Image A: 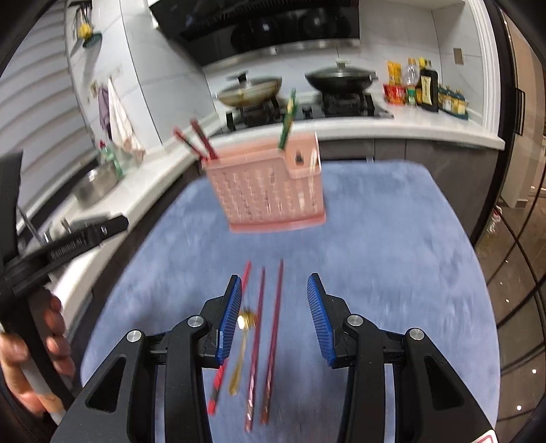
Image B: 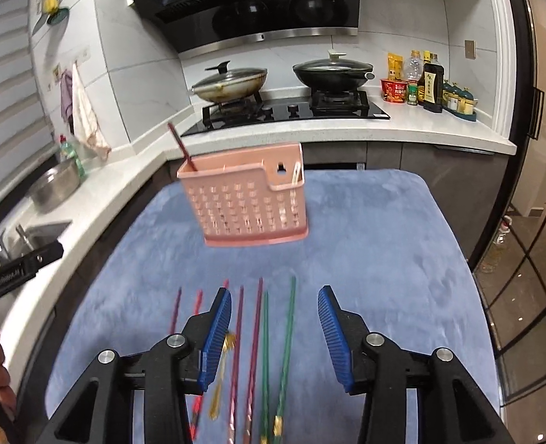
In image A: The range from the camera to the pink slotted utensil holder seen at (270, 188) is 32.8 cm.
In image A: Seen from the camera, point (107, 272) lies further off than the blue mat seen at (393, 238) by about 9.5 cm.
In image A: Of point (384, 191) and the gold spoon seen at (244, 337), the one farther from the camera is point (384, 191).
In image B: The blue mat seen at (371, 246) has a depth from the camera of 36.9 cm.
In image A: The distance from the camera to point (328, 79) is 66.3 cm.
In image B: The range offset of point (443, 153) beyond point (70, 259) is 25.7 cm.
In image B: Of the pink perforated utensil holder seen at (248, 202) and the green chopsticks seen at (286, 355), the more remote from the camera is the pink perforated utensil holder.
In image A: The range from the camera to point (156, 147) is 76.5 cm.
